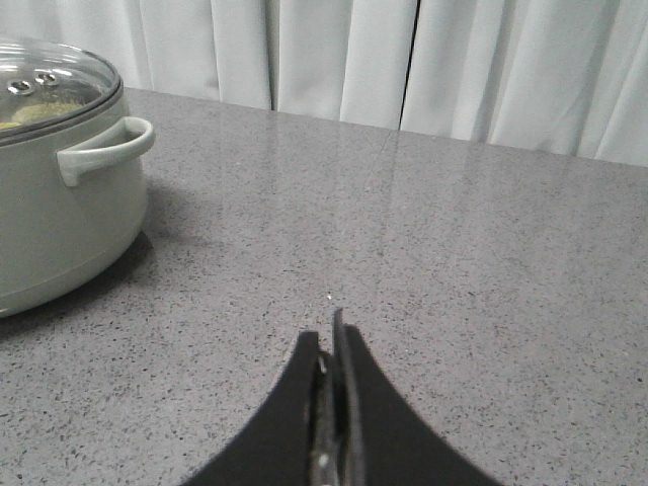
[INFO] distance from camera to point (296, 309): 15in
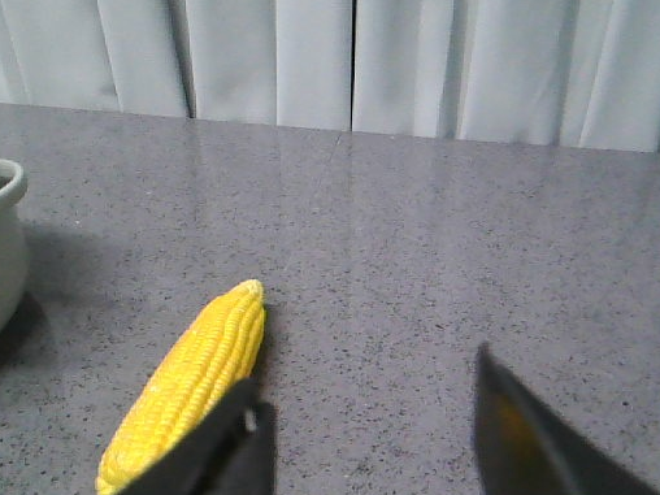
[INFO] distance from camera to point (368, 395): 15in
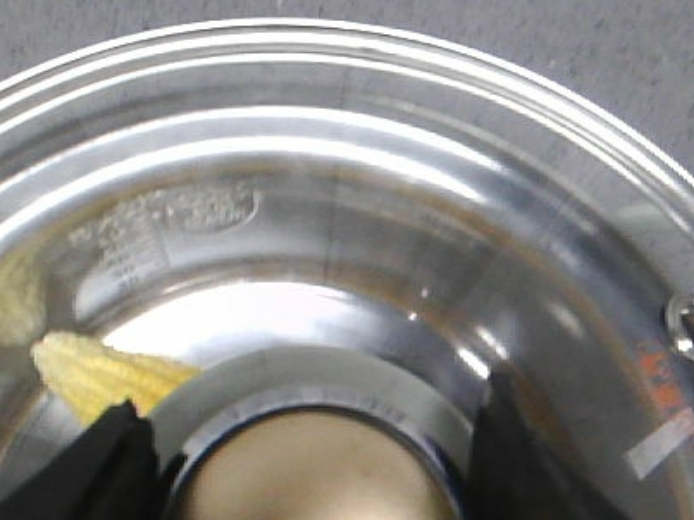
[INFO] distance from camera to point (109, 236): 9in
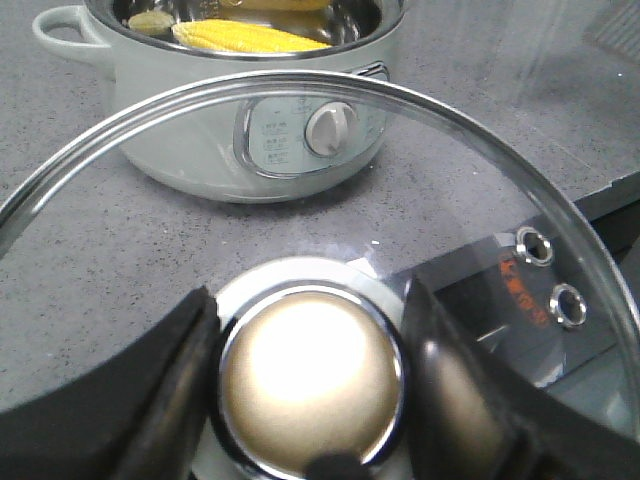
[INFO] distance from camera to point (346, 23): 18in
